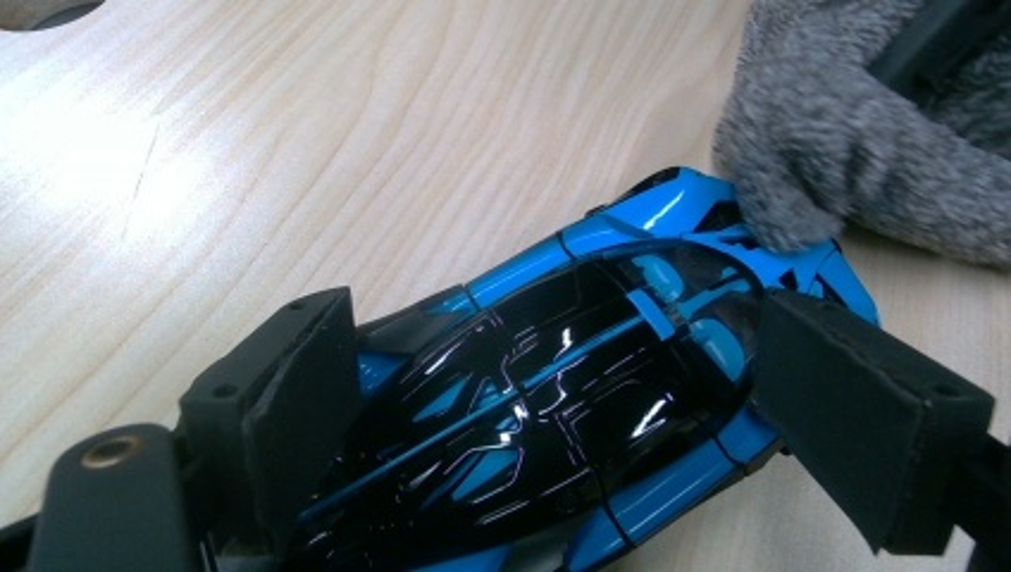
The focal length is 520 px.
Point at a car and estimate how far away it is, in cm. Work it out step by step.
Pixel: (556, 423)
Edge pixels: (494, 268), (636, 543)
Span in pixels = √((636 − 494)² + (543 − 268)²) = 309 px
Actual span ≈ 5.4 cm
Distance = focal length × actual span ÷ span in pixels = 520 × 5.4 ÷ 309 = 9.1 cm
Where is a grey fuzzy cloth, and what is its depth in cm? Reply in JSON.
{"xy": [833, 153], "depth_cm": 11.8}
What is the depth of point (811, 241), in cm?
10.9
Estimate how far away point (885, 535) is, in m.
0.063
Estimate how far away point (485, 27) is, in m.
0.199
